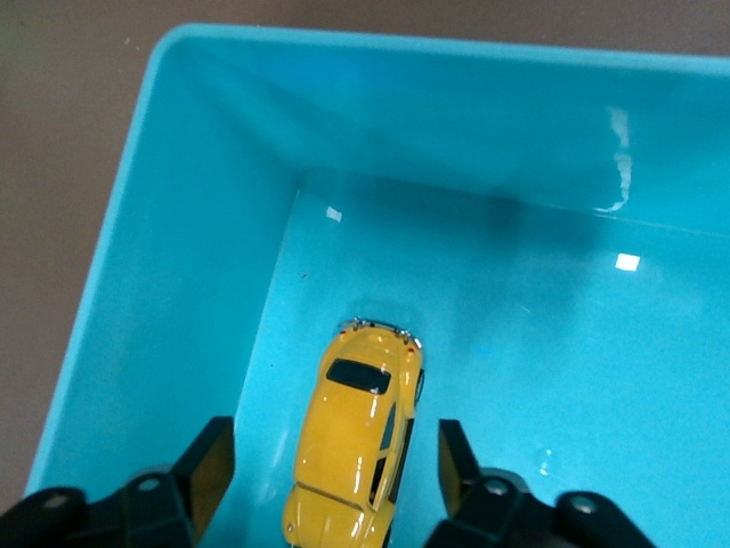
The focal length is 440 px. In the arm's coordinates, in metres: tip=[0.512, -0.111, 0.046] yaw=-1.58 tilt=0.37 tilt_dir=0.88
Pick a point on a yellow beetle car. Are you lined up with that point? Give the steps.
Yellow beetle car: at (358, 421)
Spot straight below the gripper: (353, 426)
Offset right in the picture ≈ 0.002 m
Offset up in the picture ≈ 0.002 m
Picture right, in the arm's axes = (cos(yaw), sin(yaw)) = (cos(-1.58), sin(-1.58)) = (-0.009, -1.000)
Picture up, in the arm's axes = (-sin(yaw), cos(yaw)) = (1.000, -0.009)
Move = offset right × picture right + offset up × picture up = 0.002 × (-0.009, -1.000) + 0.002 × (1.000, -0.009) = (0.002, -0.002) m
Goal = tip + move = (0.512, -0.111) + (0.002, -0.002) = (0.514, -0.113) m
Length of the move = √(0.002² + (-0.002)²) = 0.003 m
Lined up (within 0.02 m)? 0.003 < 0.02, so yes
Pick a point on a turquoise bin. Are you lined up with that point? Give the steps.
Turquoise bin: at (518, 204)
Spot straight below the gripper: (353, 426)
Offset right in the picture ≈ 0.070 m
Offset up in the picture ≈ 0.096 m
Picture right, in the arm's axes = (cos(yaw), sin(yaw)) = (cos(-1.58), sin(-1.58)) = (-0.009, -1.000)
Picture up, in the arm's axes = (-sin(yaw), cos(yaw)) = (1.000, -0.009)
Move = offset right × picture right + offset up × picture up = 0.070 × (-0.009, -1.000) + 0.096 × (1.000, -0.009) = (0.095, -0.071) m
Goal = tip + move = (0.512, -0.111) + (0.095, -0.071) = (0.607, -0.182) m
Length of the move = √(0.095² + (-0.071)²) = 0.119 m
Lined up (within 0.02 m)? 0.119 ≥ 0.02, so no
